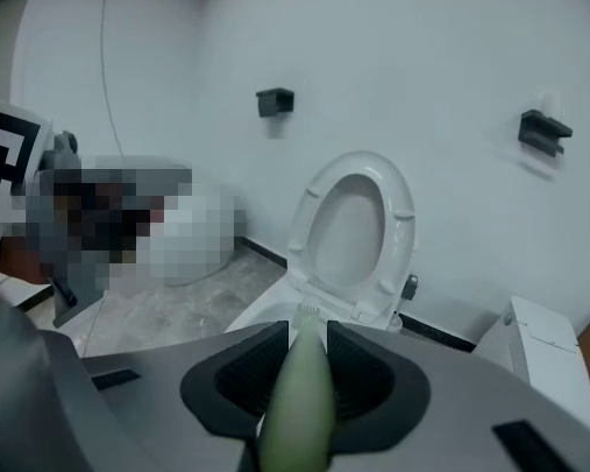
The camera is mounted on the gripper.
How far back from the lens is the toilet seat at 352,229? around 0.486 metres
How far is point 171,332 from where the picture was taken? around 0.762 metres
From where the camera sits, does point 412,174 lie nearer than point 253,166? yep
Between point 146,216 and point 295,365, which is nearer the lens? point 295,365
Report the depth difference of point 361,282 with respect to point 385,350. around 0.366 metres
